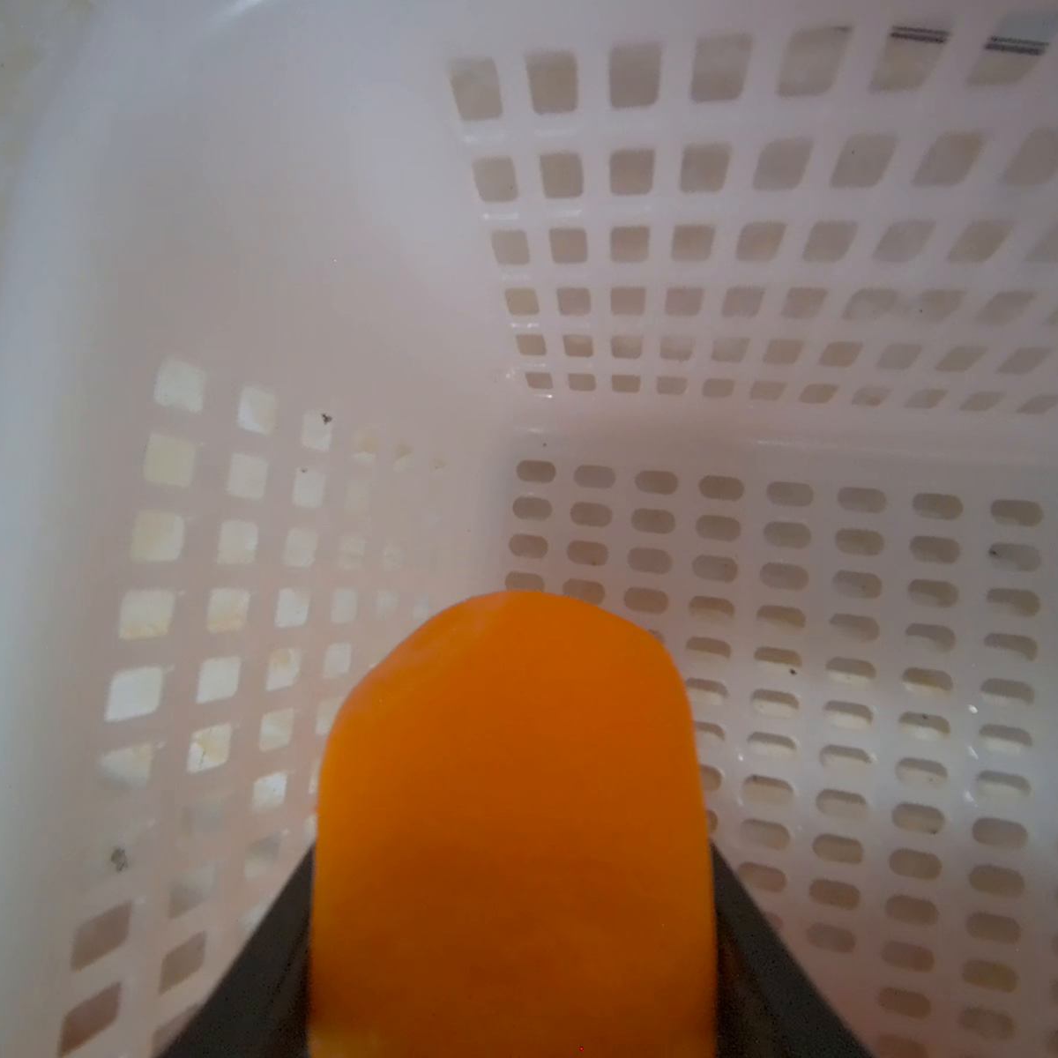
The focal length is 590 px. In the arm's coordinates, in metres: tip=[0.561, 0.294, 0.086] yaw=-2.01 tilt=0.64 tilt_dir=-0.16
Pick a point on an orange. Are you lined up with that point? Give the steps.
Orange: pixel (587, 853)
Going straight down, the gripper lands at: (493, 859)
Gap right in the image ≈ 0.016 m
Gap up in the image ≈ 0.012 m
Image right, in the arm's axes = (cos(yaw), sin(yaw)) = (cos(-2.01), sin(-2.01)) = (-0.425, -0.905)
Image up, in the arm's axes = (-sin(yaw), cos(yaw)) = (0.905, -0.425)
Move = gap right × image right + gap up × image up = 0.016 × (-0.425, -0.905) + 0.012 × (0.905, -0.425) = (0.004, -0.020) m
New position = tip + move = (0.561, 0.294) + (0.004, -0.020) = (0.565, 0.274) m
Distance to move = √(0.004² + (-0.020)²) = 0.02040 m
Lined up (within 0.02 m)? 0.02040 ≥ 0.02, so no
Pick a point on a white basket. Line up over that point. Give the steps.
White basket: pixel (799, 328)
Going straight down, the gripper lands at: (493, 859)
Gap right in the image ≈ 0.055 m
Gap up in the image ≈ 0.087 m
Image right, in the arm's axes = (cos(yaw), sin(yaw)) = (cos(-2.01), sin(-2.01)) = (-0.425, -0.905)
Image up, in the arm's axes = (-sin(yaw), cos(yaw)) = (0.905, -0.425)
Move = gap right × image right + gap up × image up = 0.055 × (-0.425, -0.905) + 0.087 × (0.905, -0.425) = (0.055, -0.087) m
New position = tip + move = (0.561, 0.294) + (0.055, -0.087) = (0.616, 0.207) m
Distance to move = √(0.055² + (-0.087)²) = 0.103 m
Lined up already (within 0.02 m)? 0.103 ≥ 0.02, so no
